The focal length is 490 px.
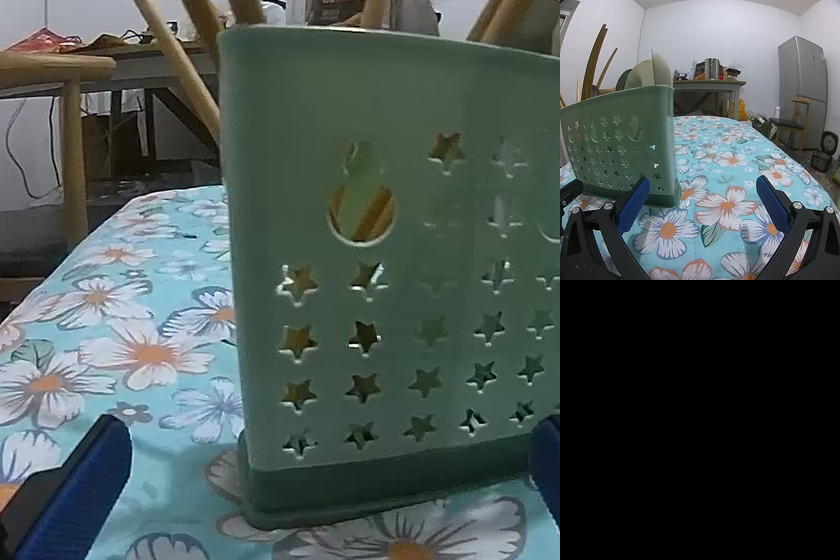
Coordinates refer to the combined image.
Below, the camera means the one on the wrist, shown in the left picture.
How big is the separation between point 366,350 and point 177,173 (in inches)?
67.63

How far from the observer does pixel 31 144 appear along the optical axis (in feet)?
6.629

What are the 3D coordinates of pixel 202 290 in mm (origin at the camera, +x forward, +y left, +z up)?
(307, 49, -7)

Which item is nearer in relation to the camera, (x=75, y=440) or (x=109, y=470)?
(x=109, y=470)

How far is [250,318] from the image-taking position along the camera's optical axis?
122 millimetres

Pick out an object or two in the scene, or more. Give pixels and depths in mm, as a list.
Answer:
- green holder (477, 261): 122 mm

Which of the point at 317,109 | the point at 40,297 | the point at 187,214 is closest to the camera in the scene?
the point at 317,109

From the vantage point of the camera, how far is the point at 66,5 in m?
2.033

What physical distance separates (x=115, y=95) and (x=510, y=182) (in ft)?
5.622

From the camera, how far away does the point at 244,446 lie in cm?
17.1

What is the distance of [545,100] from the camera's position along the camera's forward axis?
0.108 metres

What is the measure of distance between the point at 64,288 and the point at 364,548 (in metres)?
0.248

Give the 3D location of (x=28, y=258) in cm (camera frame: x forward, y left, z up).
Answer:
(64.8, 36.5, 3.2)

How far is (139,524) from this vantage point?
13.3cm

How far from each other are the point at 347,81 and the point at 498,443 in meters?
0.120

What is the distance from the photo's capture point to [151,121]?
198.1 cm

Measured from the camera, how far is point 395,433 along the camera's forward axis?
13.7 cm

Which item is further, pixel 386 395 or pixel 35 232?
pixel 35 232
